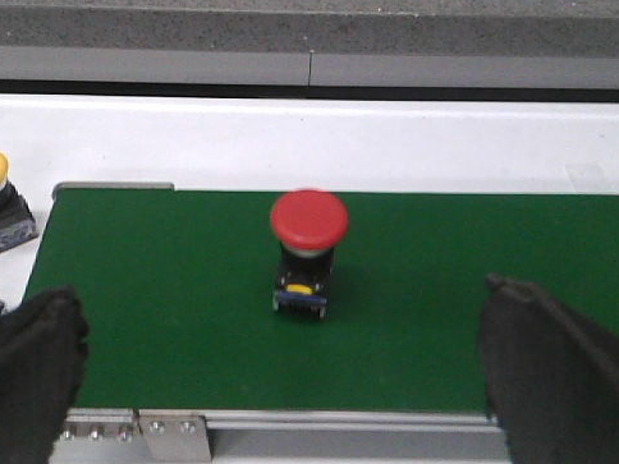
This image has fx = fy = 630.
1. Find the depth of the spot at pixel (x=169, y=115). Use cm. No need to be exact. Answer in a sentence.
The spot at pixel (x=169, y=115) appears at a camera distance of 55 centimeters.
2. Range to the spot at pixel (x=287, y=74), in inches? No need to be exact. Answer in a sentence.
The spot at pixel (x=287, y=74) appears at a camera distance of 22 inches.
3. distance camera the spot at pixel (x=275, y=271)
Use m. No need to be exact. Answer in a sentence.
The spot at pixel (x=275, y=271) is at a depth of 0.37 meters.
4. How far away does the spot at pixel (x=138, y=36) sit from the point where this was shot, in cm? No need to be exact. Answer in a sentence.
The range from the camera to the spot at pixel (x=138, y=36) is 50 centimeters.
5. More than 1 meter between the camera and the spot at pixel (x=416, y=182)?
no
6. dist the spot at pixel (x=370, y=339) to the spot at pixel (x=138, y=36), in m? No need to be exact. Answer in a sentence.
The spot at pixel (x=138, y=36) lies at a distance from the spot at pixel (x=370, y=339) of about 0.32 meters.
